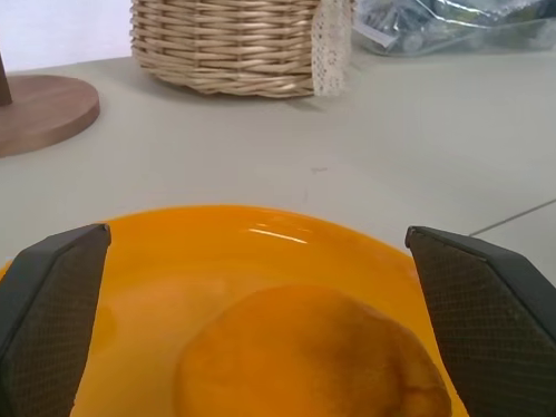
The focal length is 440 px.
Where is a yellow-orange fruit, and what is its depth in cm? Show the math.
Pixel: (308, 382)
Edge pixels: (175, 377), (440, 377)
Apparent size = 440 - 175 = 265 px
True size ~ 6.3 cm
Depth = focal length * true size / apparent size = 440 * 6.3 / 265 = 10.5 cm
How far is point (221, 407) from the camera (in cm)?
10.1
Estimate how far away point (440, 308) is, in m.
0.090
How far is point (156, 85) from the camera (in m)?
0.397
